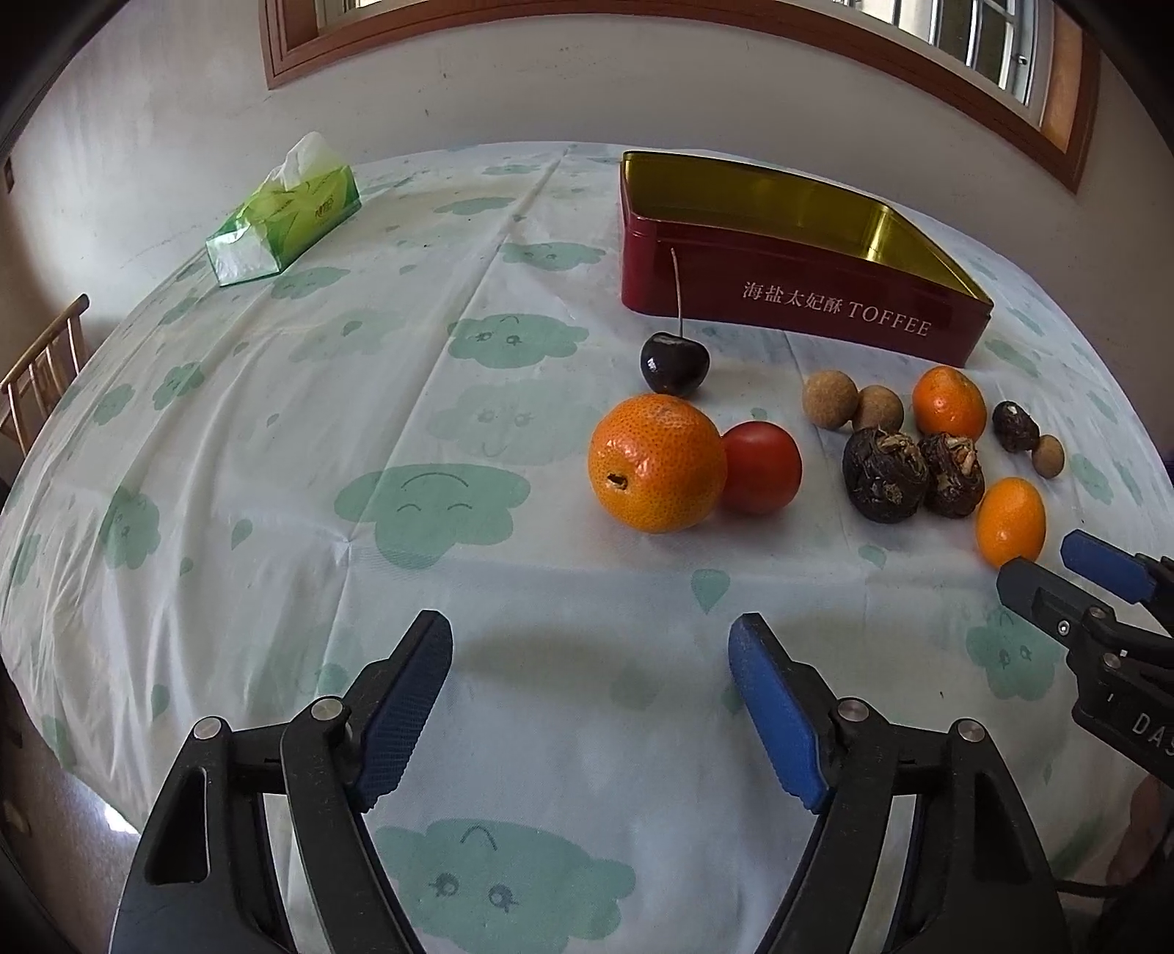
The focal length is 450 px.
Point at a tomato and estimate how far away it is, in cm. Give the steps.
Location: (761, 467)
Edge pixels: (760, 516), (763, 421)
Size in the image = sqrt((763 - 760)**2 + (516 - 421)**2) = 95 px
Actual size ~ 3.1 cm
Depth = focal length * actual size / size in the image = 450 * 3.1 / 95 = 14.7 cm
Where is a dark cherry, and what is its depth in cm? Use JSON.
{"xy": [673, 362], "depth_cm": 16.6}
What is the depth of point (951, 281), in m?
0.213
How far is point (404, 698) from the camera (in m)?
0.083
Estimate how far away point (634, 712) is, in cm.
11.2
